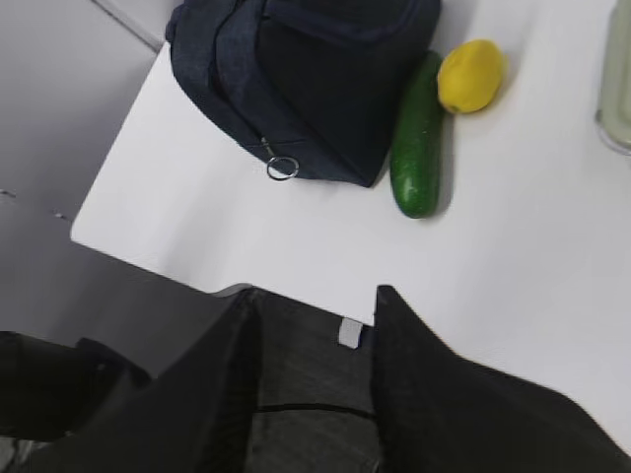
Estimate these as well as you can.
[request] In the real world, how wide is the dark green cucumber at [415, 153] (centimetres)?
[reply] About 4.0 centimetres.
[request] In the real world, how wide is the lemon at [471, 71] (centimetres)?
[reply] About 5.2 centimetres.
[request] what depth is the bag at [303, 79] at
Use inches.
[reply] Somewhere near 14.6 inches.
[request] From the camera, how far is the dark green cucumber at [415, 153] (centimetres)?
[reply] 40.7 centimetres.
